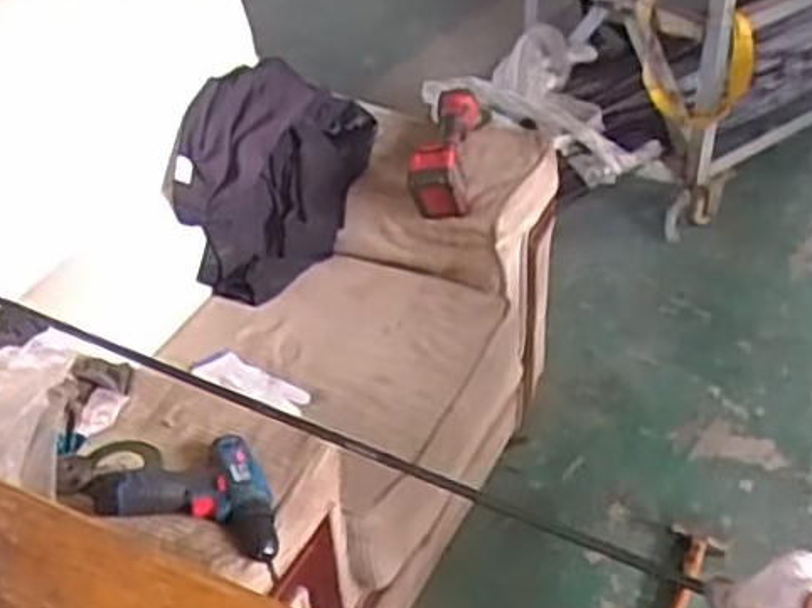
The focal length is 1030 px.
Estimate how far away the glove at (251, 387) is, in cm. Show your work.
Edge pixels: (204, 360), (310, 402)
Real span ≈ 17.8 cm
Span in pixels = √((310 − 204)² + (402 − 360)²) = 114 px
Distance = focal length × real span ÷ span in pixels = 1030 × 17.8 ÷ 114 = 160.8 cm
